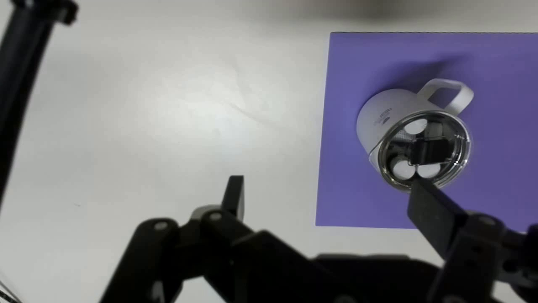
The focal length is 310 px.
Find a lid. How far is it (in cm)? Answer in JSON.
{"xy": [425, 148], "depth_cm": 29.8}
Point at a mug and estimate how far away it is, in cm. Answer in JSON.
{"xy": [398, 112], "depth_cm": 29.3}
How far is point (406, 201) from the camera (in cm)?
43.1
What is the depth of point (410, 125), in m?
0.292
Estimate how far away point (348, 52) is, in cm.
35.4
